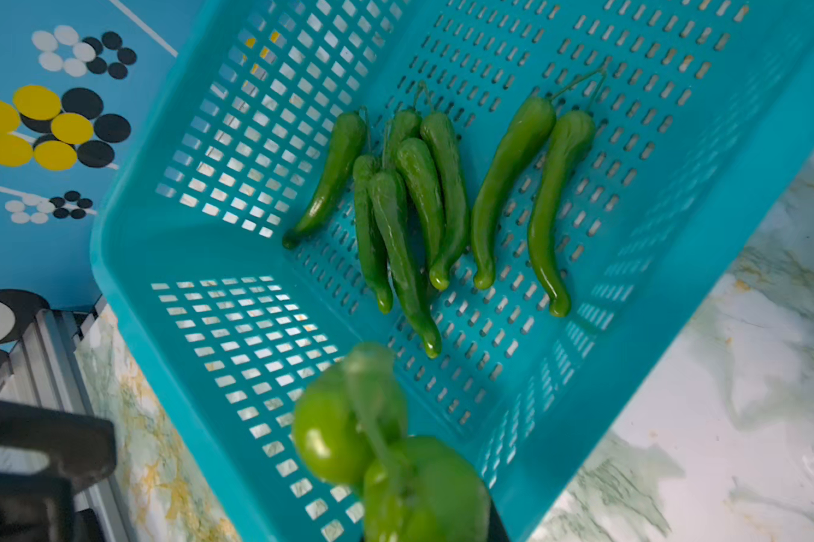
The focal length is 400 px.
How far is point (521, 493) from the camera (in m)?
0.121
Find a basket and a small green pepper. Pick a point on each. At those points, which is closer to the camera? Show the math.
Basket: at (736, 20), depth ≈ 20.8 cm
Small green pepper: at (347, 140), depth ≈ 28.4 cm
Compare the depths: 20.8 < 28.4
Closer to the camera: basket
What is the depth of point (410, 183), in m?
0.252
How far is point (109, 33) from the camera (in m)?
0.322
